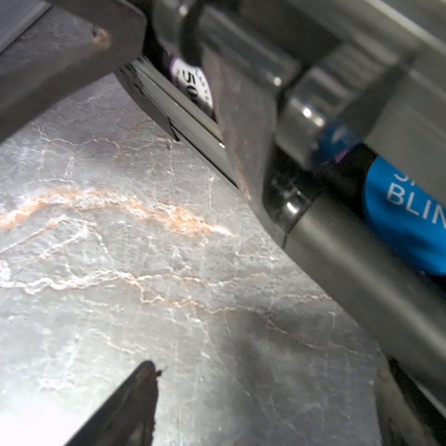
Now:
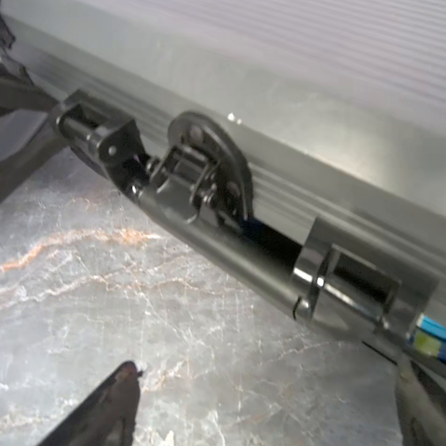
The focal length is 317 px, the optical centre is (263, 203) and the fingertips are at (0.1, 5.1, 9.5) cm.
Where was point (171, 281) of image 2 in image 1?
[244, 310]
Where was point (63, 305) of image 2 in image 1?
[70, 310]
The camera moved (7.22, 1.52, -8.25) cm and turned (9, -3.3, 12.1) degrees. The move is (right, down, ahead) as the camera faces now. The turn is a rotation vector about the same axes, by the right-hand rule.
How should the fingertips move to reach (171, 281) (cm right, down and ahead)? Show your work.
Match in image 1: (244, 310)
Lens distortion: small
Corrected for the turn = (244, 310) rotated by (-9, 3.3, -12.1) degrees = (291, 369)
Shift in x = 291 - 171 = 120 px
Pixels from centre = 291 - 263 = 28 px
Depth = (focal length · move right - pixels from centre · move ahead) / shift = (317 · 7.22 - 28 · (-8.25)) / 120 = (2288.74 - (-231)) / 120 = 2519.74 / 120 = 21.0 cm
Right of the camera ≈ -6.1 cm
Down from the camera ≈ 4.8 cm
From the fingertips = (right, down, depth) - fingertips = (-6.1, 4.8, 21.0) - (0.1, 5.1, 9.5) = (-6.2, -0.3, 11.5) cm
Between the fingers? no
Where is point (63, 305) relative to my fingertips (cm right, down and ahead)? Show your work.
Match in image 1: (70, 310)
Lens distortion: small
Corrected for the turn = (70, 310) rotated by (-9, 3.3, -12.1) degrees = (113, 403)
Shift in y = 403 - 305 = 98 px
Pixels from centre = 403 - 203 = 200 px
Depth = (focal length · move down - pixels from centre · move ahead) / shift = (317 · 1.52 - 200 · (-8.25)) / 98 = (481.84 - (-1650)) / 98 = 2131.84 / 98 = 21.8 cm
Right of the camera ≈ -13.8 cm
Down from the camera ≈ 6.5 cm
From the fingertips = (right, down, depth) - fingertips = (-13.8, 6.5, 21.8) - (0.1, 5.1, 9.5) = (-13.9, 1.4, 12.3) cm
Between the fingers? no
